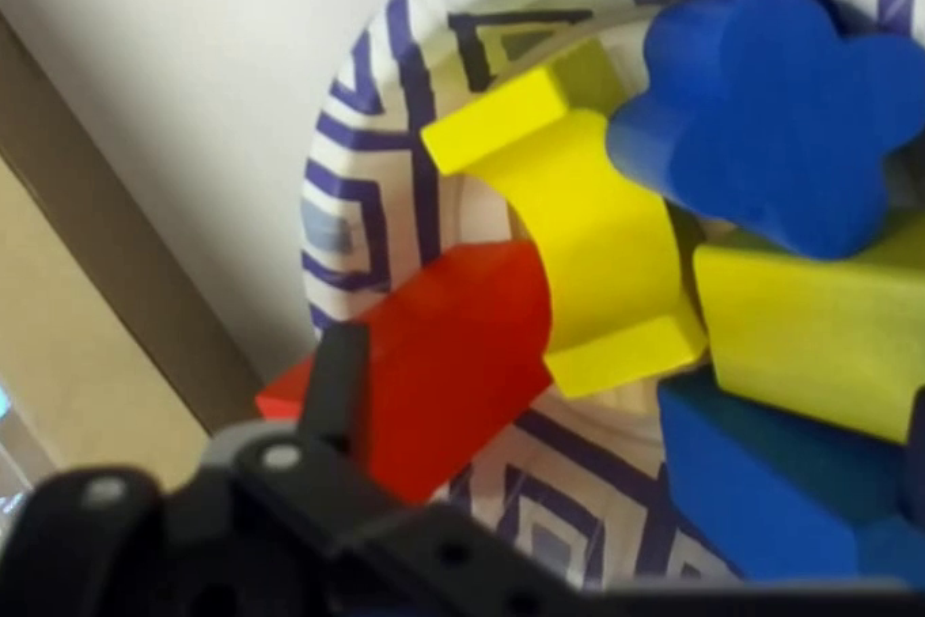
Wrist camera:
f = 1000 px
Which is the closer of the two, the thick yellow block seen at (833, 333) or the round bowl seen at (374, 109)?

The thick yellow block

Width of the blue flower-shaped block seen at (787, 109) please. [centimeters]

4.1 centimeters

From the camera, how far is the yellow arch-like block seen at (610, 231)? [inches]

7.4 inches

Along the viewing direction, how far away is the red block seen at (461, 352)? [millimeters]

200 millimeters

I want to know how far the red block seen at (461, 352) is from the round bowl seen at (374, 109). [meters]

0.051 meters

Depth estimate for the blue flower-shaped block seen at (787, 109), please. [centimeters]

15.1 centimeters

